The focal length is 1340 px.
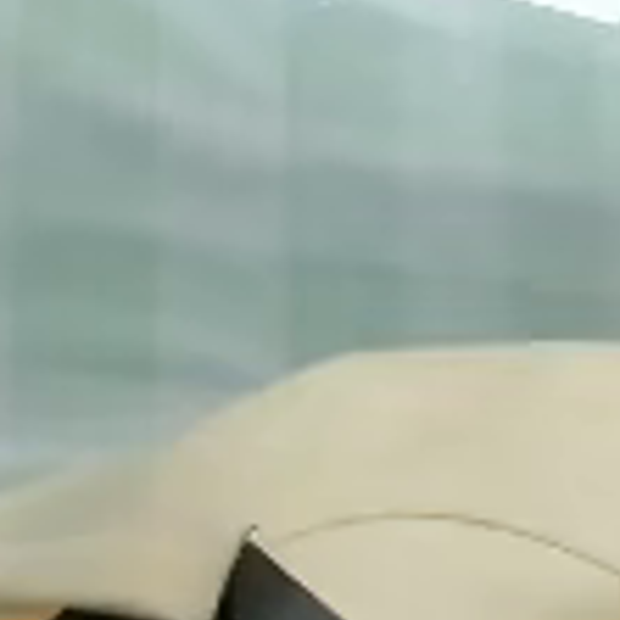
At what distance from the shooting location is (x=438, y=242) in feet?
1.286

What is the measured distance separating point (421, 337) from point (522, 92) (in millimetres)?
91

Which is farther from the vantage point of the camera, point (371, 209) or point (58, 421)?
point (371, 209)

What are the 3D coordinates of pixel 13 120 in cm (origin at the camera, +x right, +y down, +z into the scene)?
(-7.3, -4.7, 32.9)

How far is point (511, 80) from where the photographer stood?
420 mm

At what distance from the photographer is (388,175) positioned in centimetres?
38.7

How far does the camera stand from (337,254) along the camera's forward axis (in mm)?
372

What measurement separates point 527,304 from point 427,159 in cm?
5.3

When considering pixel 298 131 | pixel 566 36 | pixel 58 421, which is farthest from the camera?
pixel 566 36

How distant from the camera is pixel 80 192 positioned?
1.099ft

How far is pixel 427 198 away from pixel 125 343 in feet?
0.354

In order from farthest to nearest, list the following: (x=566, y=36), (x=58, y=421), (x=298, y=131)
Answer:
(x=566, y=36)
(x=298, y=131)
(x=58, y=421)

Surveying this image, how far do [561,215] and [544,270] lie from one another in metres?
0.020

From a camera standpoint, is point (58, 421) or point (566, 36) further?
point (566, 36)

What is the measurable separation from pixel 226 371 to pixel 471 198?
10.1 centimetres

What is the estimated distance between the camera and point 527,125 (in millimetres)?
420

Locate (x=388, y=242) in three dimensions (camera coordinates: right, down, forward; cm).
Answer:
(2.2, -1.9, 38.2)

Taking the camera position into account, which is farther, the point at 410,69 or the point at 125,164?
the point at 410,69

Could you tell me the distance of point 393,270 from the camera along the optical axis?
38.1 cm

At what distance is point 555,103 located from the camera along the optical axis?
42.8 centimetres

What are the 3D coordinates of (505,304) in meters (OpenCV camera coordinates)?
(0.057, -0.002, 0.400)

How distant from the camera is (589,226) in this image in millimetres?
425

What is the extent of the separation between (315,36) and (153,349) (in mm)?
107
